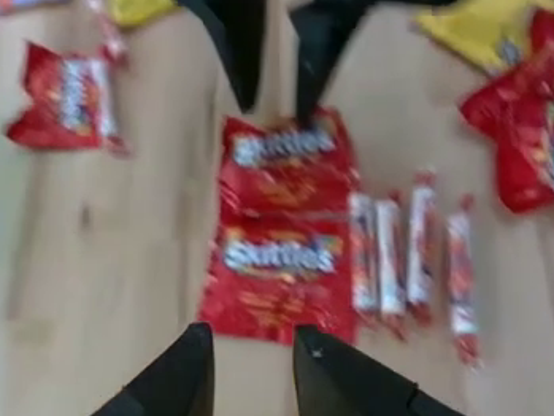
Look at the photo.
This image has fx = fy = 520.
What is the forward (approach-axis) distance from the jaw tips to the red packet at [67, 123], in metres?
Approx. 0.270 metres
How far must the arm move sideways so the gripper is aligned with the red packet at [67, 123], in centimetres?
Left by 10.9 centimetres
